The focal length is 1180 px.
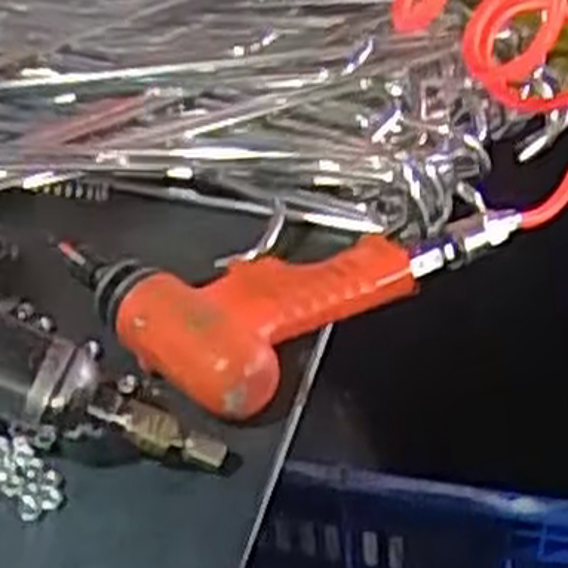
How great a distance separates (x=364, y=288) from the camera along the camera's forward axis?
589 millimetres

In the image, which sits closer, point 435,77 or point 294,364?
point 294,364

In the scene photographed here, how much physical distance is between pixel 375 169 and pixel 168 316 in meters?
0.154

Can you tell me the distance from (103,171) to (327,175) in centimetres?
13.1

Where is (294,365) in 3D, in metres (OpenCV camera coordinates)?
(0.005, 0.041, 0.591)

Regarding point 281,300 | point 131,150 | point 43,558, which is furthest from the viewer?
point 131,150

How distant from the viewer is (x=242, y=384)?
0.528 meters

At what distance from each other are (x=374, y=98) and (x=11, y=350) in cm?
26.5

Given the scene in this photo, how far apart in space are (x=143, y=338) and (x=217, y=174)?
15.4 cm

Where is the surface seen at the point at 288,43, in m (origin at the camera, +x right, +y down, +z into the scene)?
(0.003, -0.143, 0.703)

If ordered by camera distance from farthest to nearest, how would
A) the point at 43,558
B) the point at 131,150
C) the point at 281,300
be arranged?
1. the point at 131,150
2. the point at 281,300
3. the point at 43,558

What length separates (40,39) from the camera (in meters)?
0.782

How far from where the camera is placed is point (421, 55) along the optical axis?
26.49 inches

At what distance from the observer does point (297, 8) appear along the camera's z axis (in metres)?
0.763

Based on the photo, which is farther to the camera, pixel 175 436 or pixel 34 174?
pixel 34 174

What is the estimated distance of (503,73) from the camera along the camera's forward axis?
0.612 metres

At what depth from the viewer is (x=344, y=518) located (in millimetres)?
722

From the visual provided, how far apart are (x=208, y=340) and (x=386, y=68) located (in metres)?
0.215

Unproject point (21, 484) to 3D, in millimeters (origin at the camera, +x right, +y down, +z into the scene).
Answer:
(-117, 89, 526)

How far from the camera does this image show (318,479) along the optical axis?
70.0cm

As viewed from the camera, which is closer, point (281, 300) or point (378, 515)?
point (281, 300)

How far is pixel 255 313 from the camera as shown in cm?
56.0

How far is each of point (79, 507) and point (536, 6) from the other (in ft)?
1.230
